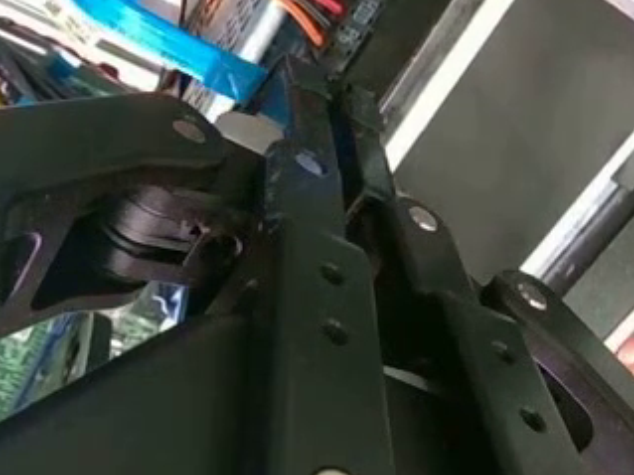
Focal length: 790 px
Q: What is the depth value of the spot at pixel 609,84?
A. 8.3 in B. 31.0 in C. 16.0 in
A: A
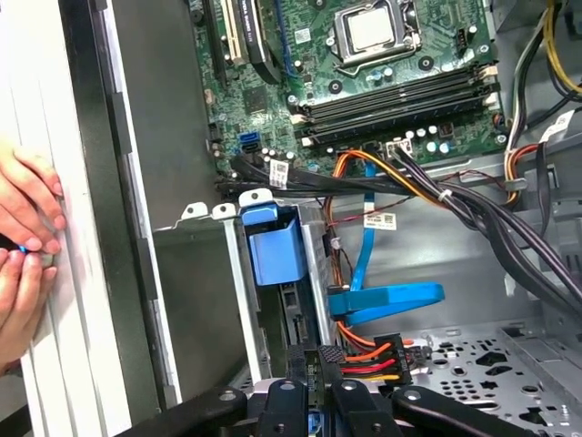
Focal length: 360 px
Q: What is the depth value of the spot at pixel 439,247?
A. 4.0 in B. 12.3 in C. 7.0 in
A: B
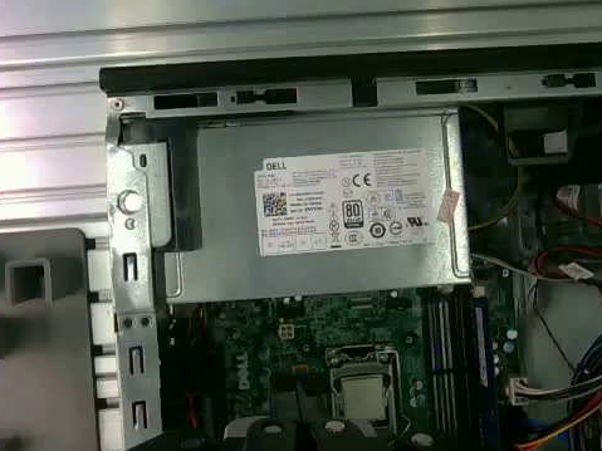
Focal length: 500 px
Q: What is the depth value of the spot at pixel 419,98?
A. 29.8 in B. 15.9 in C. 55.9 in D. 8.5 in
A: D
